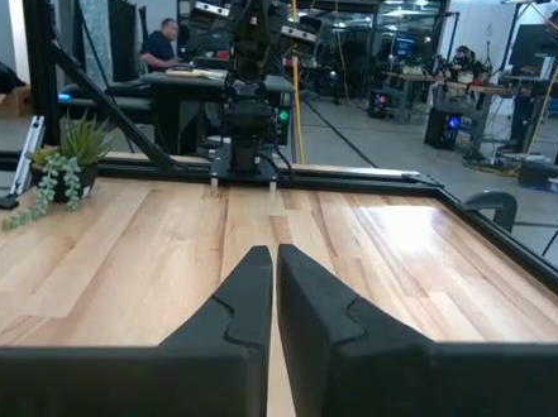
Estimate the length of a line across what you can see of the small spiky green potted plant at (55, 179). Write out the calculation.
Real span ≈ 17.0 cm
Opposite edges: (36, 219), (87, 118)
Apparent span = sqrt((87 - 36)^2 + (219 - 118)^2) = 113 px
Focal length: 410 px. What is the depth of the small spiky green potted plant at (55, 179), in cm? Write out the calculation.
Distance from the camera = focal length * real span / apparent span = 410 * 17.0 / 113 = 61.7 cm
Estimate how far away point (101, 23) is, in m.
5.22
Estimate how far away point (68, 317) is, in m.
0.38
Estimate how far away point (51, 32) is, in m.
0.68
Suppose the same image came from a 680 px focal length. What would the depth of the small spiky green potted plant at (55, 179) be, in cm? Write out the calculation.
Distance from the camera = focal length * real span / apparent span = 680 * 17.0 / 113 = 102.3 cm
